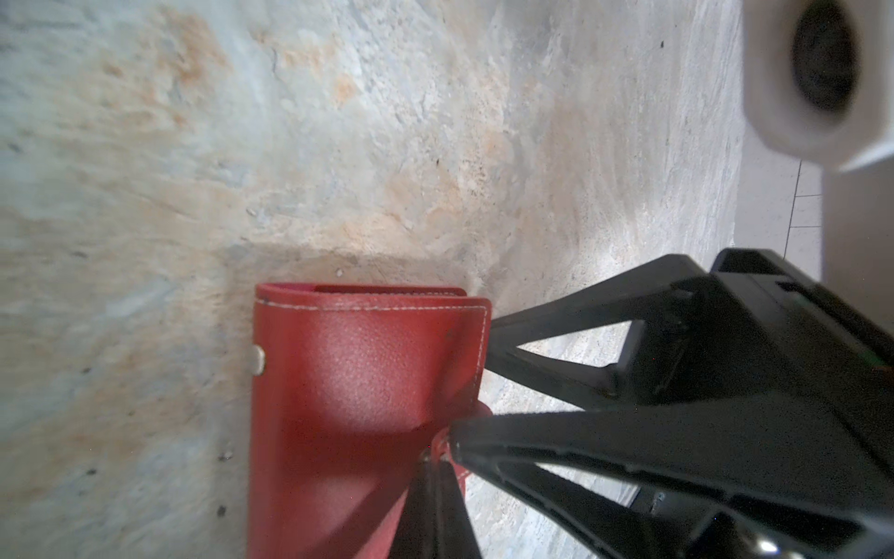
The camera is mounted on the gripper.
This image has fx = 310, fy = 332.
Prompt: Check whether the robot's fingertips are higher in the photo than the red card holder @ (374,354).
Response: no

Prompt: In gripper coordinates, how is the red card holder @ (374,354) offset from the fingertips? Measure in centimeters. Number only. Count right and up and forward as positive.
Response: (-1.5, 3.4, 1.1)

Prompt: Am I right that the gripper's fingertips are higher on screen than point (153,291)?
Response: no

